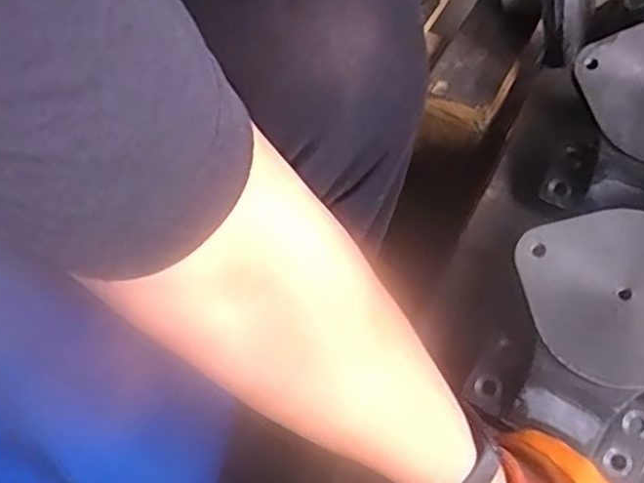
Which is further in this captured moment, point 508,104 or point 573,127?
point 508,104

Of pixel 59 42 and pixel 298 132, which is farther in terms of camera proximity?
pixel 298 132

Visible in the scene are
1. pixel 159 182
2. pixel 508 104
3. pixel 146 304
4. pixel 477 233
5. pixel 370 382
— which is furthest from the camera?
pixel 508 104

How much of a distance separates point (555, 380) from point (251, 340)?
1.027 ft

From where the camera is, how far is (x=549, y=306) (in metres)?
0.490

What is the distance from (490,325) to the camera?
23.14 inches

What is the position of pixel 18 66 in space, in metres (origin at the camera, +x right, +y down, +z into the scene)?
(-0.072, -0.042, 0.164)

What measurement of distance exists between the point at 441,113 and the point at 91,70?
0.550 meters

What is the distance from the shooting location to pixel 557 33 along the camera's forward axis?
2.095ft

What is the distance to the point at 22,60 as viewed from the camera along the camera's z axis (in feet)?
0.538

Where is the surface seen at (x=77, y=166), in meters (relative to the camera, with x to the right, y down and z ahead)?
(-0.066, -0.020, 0.185)

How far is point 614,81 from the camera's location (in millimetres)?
567

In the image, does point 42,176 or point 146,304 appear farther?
point 146,304

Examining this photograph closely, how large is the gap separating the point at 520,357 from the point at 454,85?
0.305 metres

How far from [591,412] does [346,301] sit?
30.0cm

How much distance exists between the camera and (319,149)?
26.7 cm

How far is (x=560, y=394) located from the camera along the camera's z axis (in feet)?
1.595

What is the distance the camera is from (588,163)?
23.36 inches

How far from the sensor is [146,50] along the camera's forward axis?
0.608 feet

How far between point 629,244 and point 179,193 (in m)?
0.396

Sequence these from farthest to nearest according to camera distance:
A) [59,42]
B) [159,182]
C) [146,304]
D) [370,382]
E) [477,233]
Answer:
[477,233] > [370,382] > [146,304] > [159,182] > [59,42]

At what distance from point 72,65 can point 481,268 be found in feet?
1.601

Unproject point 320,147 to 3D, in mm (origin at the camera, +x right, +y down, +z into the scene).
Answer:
(0, -38, 266)
